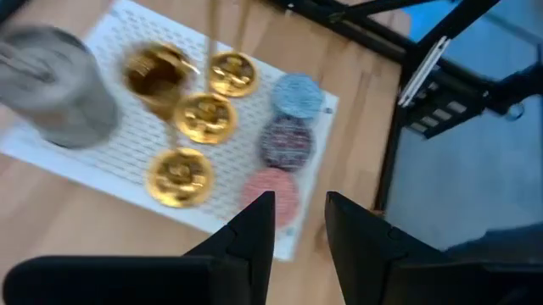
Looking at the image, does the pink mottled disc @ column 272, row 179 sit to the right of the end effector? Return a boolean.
False

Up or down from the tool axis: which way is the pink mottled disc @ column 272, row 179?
It's down.

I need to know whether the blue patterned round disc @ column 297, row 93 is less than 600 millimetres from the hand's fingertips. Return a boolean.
True

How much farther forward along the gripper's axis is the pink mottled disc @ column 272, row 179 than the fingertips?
165 millimetres along the approach axis.

